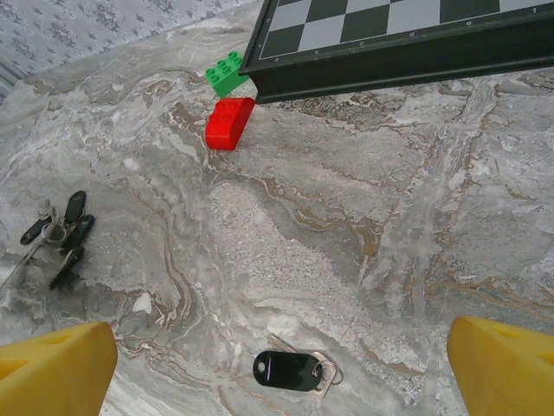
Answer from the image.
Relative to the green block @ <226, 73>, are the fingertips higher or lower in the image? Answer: In the image, the fingertips appear lower than the green block @ <226, 73>.
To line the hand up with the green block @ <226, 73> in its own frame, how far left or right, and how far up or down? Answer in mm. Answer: You'd move 58 mm to the left and 48 mm up.
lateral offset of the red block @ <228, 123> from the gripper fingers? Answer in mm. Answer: It's 49 mm to the left.
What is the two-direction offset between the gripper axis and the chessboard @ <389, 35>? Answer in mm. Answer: The in-plane displacement from the gripper axis to the chessboard @ <389, 35> amounts to 92 mm to the right and 83 mm up.
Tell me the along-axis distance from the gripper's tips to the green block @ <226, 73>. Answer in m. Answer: About 0.335 m along the axis.
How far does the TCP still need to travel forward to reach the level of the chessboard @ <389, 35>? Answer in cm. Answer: 24.0 cm ahead.
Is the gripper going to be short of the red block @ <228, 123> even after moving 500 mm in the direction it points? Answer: No
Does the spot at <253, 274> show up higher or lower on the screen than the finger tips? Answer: In the photo, the spot at <253, 274> appears higher than the finger tips.
